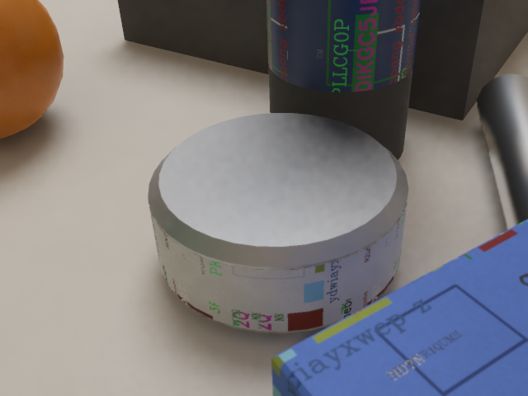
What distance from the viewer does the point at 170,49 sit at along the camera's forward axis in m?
0.37

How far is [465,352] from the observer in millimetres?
93

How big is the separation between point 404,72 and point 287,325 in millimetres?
114

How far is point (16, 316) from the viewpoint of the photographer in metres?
0.20

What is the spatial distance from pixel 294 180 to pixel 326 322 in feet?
0.15

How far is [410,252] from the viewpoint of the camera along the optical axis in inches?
8.64

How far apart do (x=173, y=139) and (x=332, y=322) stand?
0.14m

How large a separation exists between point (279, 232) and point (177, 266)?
0.04 metres

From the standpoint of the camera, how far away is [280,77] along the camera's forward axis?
245 mm

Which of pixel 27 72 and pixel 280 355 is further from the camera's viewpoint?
pixel 27 72

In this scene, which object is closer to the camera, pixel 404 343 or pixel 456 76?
pixel 404 343

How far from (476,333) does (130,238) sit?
0.16 m

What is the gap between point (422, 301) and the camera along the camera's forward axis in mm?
102

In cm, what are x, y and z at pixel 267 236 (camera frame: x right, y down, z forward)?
(0.1, 1.1, 17.5)

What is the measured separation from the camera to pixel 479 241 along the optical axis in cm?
22.3

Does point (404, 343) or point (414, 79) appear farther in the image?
point (414, 79)

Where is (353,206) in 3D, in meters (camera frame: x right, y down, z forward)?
(0.027, 0.003, 0.184)

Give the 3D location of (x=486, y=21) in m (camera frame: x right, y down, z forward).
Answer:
(0.098, -0.078, 0.273)

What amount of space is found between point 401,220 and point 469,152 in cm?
9.8

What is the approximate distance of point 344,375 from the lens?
0.09 m

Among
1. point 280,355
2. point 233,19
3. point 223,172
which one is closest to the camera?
point 280,355

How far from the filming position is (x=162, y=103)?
1.043ft

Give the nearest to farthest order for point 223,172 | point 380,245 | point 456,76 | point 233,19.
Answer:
point 380,245
point 223,172
point 456,76
point 233,19
